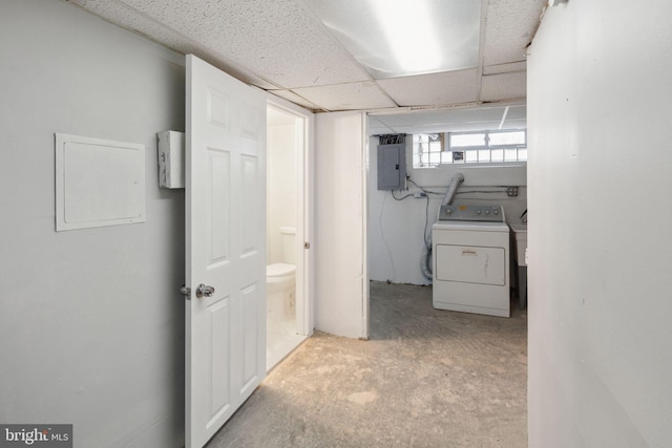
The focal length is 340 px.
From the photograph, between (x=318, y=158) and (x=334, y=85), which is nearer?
(x=334, y=85)

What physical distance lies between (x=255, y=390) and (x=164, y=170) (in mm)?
1481

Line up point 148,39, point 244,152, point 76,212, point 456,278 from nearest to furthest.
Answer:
1. point 76,212
2. point 148,39
3. point 244,152
4. point 456,278

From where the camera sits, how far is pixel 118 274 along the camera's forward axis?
1.39 m

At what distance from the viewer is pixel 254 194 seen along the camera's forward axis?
2.05 m

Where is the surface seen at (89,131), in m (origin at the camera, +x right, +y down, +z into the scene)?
(-0.93, -0.35, 1.27)

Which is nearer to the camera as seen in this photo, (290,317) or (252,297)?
(252,297)

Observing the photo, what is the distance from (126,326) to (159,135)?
85cm

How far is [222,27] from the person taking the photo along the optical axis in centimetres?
138

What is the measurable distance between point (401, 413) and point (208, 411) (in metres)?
1.06

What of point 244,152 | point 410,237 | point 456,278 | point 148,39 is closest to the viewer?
point 148,39

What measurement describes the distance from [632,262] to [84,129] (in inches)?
65.1

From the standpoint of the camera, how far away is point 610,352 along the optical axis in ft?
2.25

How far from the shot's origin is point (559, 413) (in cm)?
104

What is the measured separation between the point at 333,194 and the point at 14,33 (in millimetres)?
2187

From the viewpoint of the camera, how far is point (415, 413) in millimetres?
1944

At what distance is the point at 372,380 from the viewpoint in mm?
2293

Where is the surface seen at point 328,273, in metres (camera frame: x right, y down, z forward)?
(-0.07, 0.44, 3.04)

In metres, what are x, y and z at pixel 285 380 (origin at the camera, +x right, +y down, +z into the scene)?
(-0.34, 1.06, 2.29)

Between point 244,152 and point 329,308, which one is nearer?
point 244,152

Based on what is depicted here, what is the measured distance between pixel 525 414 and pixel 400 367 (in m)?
0.81

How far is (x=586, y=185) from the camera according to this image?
819 millimetres

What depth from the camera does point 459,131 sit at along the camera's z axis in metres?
4.52
